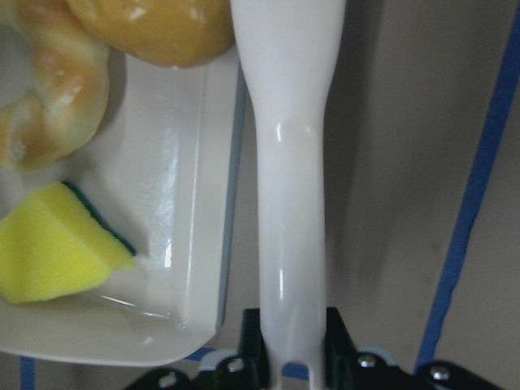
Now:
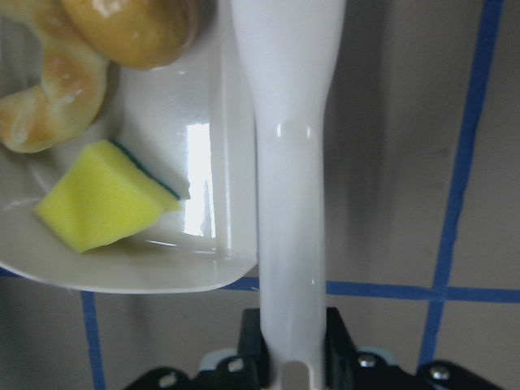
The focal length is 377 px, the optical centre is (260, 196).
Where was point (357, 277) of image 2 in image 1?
hidden
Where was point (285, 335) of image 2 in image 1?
moved
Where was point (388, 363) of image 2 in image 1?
on the gripper
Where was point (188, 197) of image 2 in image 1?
[146, 253]
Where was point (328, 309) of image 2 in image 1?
on the gripper
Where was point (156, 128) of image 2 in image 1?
[119, 176]
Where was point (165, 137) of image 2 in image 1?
[127, 187]
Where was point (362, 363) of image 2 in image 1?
on the gripper
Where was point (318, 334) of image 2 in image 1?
moved
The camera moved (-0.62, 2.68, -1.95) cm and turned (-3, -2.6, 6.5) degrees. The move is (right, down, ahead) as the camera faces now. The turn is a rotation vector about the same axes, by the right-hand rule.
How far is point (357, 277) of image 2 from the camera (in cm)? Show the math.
Same point in image 1: hidden, so can't triangulate
Depth ≈ 24.6 cm
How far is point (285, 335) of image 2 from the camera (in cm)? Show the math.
Same point in image 1: it moved, so can't triangulate
Depth ≈ 13.6 cm
